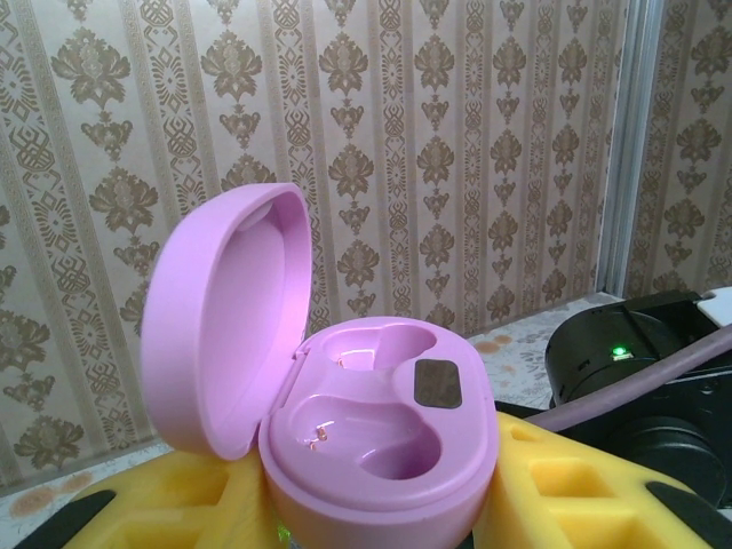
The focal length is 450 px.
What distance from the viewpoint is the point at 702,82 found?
72.1 cm

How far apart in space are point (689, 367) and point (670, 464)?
33 millimetres

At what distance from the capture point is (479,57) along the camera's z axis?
2.167 feet

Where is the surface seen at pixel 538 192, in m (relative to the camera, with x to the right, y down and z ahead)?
(0.300, -0.147, 0.793)

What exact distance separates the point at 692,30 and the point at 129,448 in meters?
1.044

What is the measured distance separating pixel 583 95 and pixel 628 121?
115 millimetres

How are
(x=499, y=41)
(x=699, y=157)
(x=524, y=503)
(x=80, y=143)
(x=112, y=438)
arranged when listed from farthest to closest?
(x=699, y=157)
(x=499, y=41)
(x=112, y=438)
(x=80, y=143)
(x=524, y=503)

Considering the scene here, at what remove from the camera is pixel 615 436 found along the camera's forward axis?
15.8 centimetres

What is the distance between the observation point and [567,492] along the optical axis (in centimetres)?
7.0

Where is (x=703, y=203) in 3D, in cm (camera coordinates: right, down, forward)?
(57.3, -12.4, 75.6)

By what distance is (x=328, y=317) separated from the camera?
26.11 inches

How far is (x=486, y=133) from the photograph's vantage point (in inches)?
27.75

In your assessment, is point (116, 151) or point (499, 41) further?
point (499, 41)

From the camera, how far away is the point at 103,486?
64 millimetres

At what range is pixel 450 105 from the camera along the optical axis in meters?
0.661

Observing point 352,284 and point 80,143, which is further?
point 352,284

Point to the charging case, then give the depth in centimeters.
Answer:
[378,412], 7.8 centimeters

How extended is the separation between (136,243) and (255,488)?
1.718 feet
